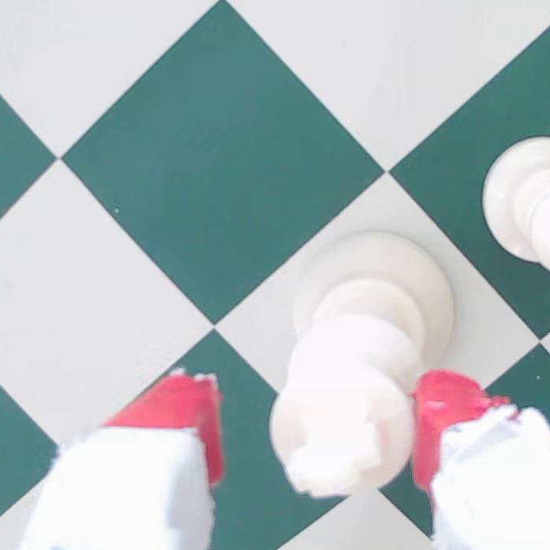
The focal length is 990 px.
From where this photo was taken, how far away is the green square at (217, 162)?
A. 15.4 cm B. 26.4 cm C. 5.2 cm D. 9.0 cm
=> A
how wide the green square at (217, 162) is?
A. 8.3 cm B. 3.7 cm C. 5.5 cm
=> B
